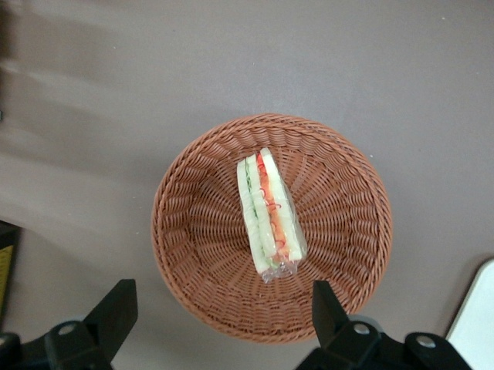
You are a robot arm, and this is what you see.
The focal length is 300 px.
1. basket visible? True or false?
true
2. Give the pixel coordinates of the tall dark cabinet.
no tall dark cabinet visible
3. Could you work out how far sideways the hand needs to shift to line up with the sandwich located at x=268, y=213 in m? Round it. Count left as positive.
-0.03
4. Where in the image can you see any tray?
x=475, y=327
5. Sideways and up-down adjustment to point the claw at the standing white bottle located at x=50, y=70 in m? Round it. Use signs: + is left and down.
no standing white bottle visible
